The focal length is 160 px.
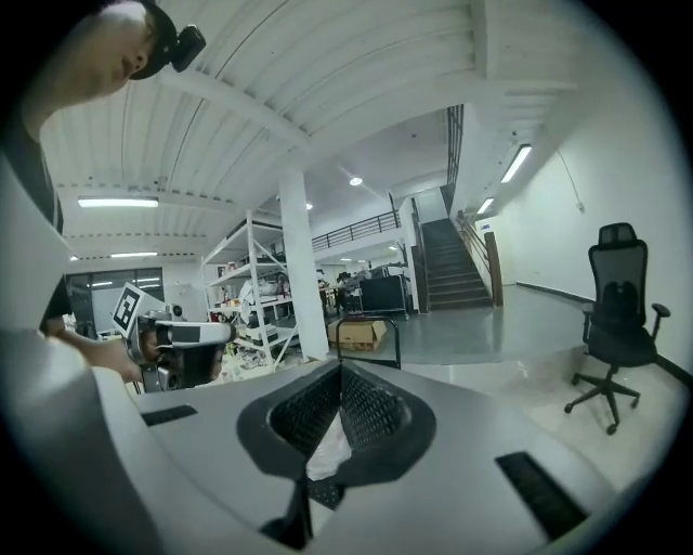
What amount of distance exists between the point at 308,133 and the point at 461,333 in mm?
3014

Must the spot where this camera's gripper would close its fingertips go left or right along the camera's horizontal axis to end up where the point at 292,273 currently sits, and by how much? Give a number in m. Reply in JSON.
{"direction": "left", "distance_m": 0.551}

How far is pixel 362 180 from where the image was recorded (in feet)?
21.00

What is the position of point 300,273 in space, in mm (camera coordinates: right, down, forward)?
(-467, -87, 1828)

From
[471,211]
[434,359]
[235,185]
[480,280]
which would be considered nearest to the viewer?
[434,359]

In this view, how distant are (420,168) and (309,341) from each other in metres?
7.52

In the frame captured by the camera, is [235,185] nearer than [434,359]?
No

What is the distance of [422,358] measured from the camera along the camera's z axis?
54.34 inches

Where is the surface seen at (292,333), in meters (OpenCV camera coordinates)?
(-0.565, 0.603, 1.814)

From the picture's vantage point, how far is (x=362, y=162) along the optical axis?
5.40 meters

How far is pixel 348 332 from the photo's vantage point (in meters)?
1.92

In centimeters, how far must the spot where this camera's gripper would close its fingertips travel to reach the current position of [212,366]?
19.7

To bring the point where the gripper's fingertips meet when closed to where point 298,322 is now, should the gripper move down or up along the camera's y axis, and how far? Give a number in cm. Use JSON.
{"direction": "down", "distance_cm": 42.5}

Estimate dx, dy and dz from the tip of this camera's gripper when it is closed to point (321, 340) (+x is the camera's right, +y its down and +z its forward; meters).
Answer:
(-0.238, 0.659, 1.779)

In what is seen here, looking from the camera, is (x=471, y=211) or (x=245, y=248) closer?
(x=245, y=248)

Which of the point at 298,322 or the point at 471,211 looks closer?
the point at 298,322

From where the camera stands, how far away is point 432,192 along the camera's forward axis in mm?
7008

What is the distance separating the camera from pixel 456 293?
9.510ft

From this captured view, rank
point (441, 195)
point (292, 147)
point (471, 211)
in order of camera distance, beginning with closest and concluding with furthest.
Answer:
point (292, 147) < point (471, 211) < point (441, 195)

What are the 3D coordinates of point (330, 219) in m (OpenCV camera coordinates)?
(-0.604, -3.468, 8.821)

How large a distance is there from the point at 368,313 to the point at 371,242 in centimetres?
500.7

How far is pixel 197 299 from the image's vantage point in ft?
14.56

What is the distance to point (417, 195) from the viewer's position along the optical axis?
7334 mm

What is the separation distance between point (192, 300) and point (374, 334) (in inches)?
230.12

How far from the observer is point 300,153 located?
1.72 metres

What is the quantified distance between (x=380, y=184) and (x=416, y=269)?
5.69 meters

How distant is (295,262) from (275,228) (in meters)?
0.48
